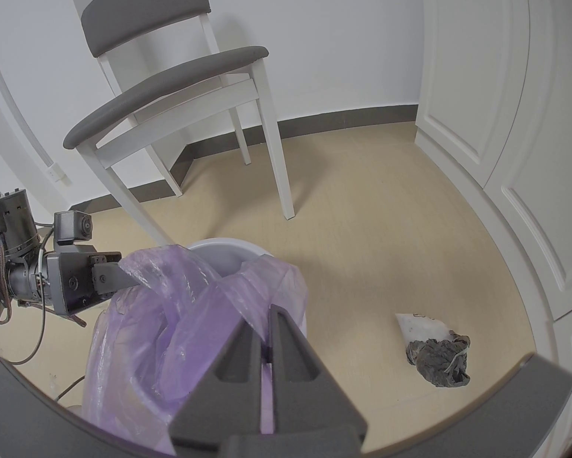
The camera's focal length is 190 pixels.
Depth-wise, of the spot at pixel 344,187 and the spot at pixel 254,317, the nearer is the spot at pixel 254,317.
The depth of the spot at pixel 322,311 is 0.402m.
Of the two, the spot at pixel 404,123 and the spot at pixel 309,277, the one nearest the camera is the spot at pixel 309,277.
